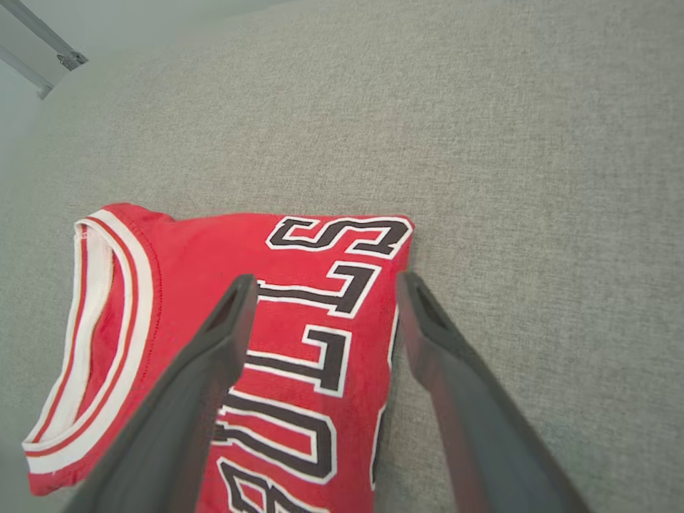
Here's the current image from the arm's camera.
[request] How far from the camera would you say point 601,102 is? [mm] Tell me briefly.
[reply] The distance from the camera to point 601,102 is 179 millimetres.
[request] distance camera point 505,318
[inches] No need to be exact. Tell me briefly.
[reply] In camera coordinates, point 505,318 has a depth of 6 inches.
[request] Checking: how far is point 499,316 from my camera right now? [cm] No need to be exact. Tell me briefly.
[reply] Point 499,316 is at a depth of 16 centimetres.
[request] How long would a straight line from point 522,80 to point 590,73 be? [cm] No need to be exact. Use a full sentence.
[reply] In the real scene, point 522,80 and point 590,73 are separated by 3 centimetres, point to point.
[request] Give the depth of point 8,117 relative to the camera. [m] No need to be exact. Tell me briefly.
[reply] Point 8,117 appears at a camera distance of 0.72 metres.
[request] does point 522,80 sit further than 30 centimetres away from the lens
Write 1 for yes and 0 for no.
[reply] 0
